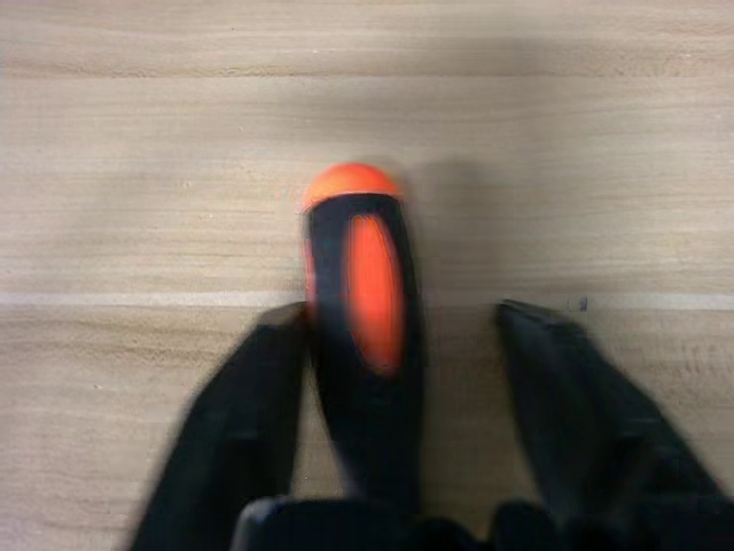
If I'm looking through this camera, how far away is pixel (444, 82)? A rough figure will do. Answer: 0.13 metres
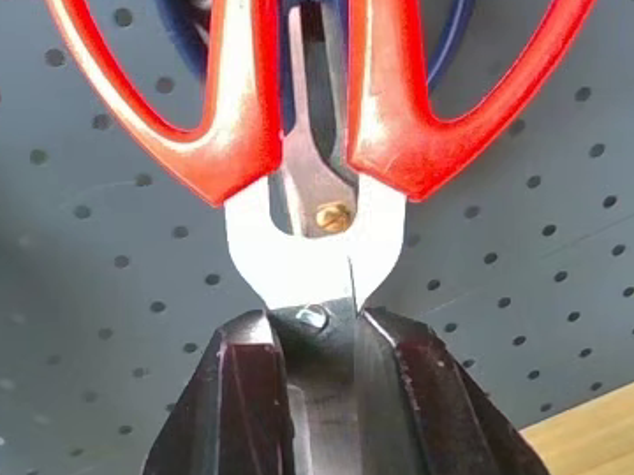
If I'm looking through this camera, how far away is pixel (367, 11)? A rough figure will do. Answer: 0.09 metres
